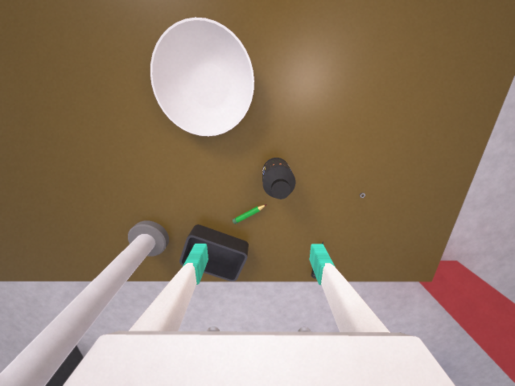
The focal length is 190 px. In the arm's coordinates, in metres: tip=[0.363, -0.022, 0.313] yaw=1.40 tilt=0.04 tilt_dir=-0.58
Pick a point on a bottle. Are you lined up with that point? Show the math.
Bottle: pixel (278, 178)
Going straight down, the gripper lands at: (260, 165)
Offset right in the image ≈ 0.028 m
Offset up in the image ≈ 0.002 m
Image right, in the arm's axes = (cos(yaw), sin(yaw)) = (cos(1.40), sin(1.40)) = (0.170, 0.985)
Image up, in the arm's axes = (-sin(yaw), cos(yaw)) = (-0.985, 0.170)
Move = offset right × image right + offset up × image up = 0.028 × (0.170, 0.985) + 0.002 × (-0.985, 0.170) = (0.003, 0.028) m
New position = tip + move = (0.363, -0.022) + (0.003, 0.028) = (0.366, 0.006) m
Distance to move = √(0.003² + 0.028²) = 0.028 m
Lined up (within 0.02 m)? 0.028 ≥ 0.02, so no
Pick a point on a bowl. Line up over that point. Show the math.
Bowl: pixel (202, 76)
Going straight down, the gripper lands at: (260, 165)
Offset right in the image ≈ -0.104 m
Offset up in the image ≈ 0.162 m
Image right, in the arm's axes = (cos(yaw), sin(yaw)) = (cos(1.40), sin(1.40)) = (0.170, 0.985)
Image up, in the arm's axes = (-sin(yaw), cos(yaw)) = (-0.985, 0.170)
Move = offset right × image right + offset up × image up = -0.104 × (0.170, 0.985) + 0.162 × (-0.985, 0.170) = (-0.177, -0.075) m
New position = tip + move = (0.363, -0.022) + (-0.177, -0.075) = (0.186, -0.097) m
Distance to move = √((-0.177)² + (-0.075)²) = 0.192 m
Lined up before the move (within 0.02 m)? 0.192 ≥ 0.02, so no
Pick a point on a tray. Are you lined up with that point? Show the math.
Tray: pixel (218, 256)
Going straight down, the gripper lands at: (260, 165)
Offset right in the image ≈ -0.107 m
Offset up in the image ≈ -0.233 m
Image right, in the arm's axes = (cos(yaw), sin(yaw)) = (cos(1.40), sin(1.40)) = (0.170, 0.985)
Image up, in the arm's axes = (-sin(yaw), cos(yaw)) = (-0.985, 0.170)
Move = offset right × image right + offset up × image up = -0.107 × (0.170, 0.985) + (-0.233) × (-0.985, 0.170) = (0.211, -0.145) m
New position = tip + move = (0.363, -0.022) + (0.211, -0.145) = (0.574, -0.167) m
Distance to move = √(0.211² + (-0.145)²) = 0.256 m
Lined up (within 0.02 m)? 0.256 ≥ 0.02, so no
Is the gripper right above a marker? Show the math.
Marker: pixel (248, 214)
Going straight down, the gripper lands at: (260, 165)
Offset right in the image ≈ -0.028 m
Offset up in the image ≈ -0.108 m
Image right, in the arm's axes = (cos(yaw), sin(yaw)) = (cos(1.40), sin(1.40)) = (0.170, 0.985)
Image up, in the arm's axes = (-sin(yaw), cos(yaw)) = (-0.985, 0.170)
Move = offset right × image right + offset up × image up = -0.028 × (0.170, 0.985) + (-0.108) × (-0.985, 0.170) = (0.102, -0.046) m
New position = tip + move = (0.363, -0.022) + (0.102, -0.046) = (0.465, -0.068) m
Distance to move = √(0.102² + (-0.046)²) = 0.112 m
Lined up (within 0.02 m)? 0.112 ≥ 0.02, so no
